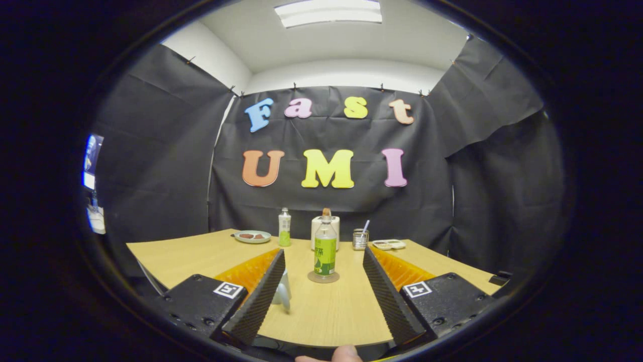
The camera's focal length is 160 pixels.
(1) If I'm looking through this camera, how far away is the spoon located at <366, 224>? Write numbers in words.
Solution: Seventy-eight centimetres.
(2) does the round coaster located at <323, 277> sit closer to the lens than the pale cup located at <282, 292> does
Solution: No.
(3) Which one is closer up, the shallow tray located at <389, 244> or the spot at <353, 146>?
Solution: The shallow tray located at <389, 244>.
